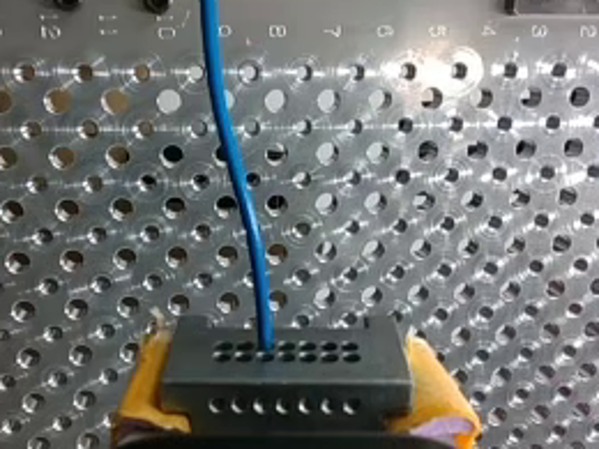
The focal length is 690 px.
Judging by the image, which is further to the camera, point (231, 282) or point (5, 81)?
point (231, 282)

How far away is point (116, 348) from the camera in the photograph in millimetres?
278

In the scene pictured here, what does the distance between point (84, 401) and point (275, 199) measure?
11.7 cm

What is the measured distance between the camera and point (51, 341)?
0.273 metres

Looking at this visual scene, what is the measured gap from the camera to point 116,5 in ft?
0.808

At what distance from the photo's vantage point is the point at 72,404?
0.281 m

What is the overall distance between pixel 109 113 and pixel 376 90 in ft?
0.330

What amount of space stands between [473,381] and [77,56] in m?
0.211

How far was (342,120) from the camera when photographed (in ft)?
0.883

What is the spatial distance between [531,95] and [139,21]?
0.507ft

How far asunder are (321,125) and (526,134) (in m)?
0.083

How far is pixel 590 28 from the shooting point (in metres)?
0.275

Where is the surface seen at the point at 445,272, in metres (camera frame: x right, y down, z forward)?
(0.062, 0.021, 0.294)

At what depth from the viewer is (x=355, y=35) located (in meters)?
0.262

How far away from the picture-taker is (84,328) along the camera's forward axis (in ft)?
0.897

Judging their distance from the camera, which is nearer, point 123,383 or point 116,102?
point 116,102

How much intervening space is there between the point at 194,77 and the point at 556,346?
194 millimetres

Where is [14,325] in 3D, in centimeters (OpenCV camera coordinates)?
(-11.2, 4.0, 26.9)

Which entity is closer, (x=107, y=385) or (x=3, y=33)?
(x=3, y=33)

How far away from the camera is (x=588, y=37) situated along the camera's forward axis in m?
0.276

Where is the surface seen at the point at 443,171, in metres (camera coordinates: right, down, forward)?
(0.057, -0.021, 0.281)
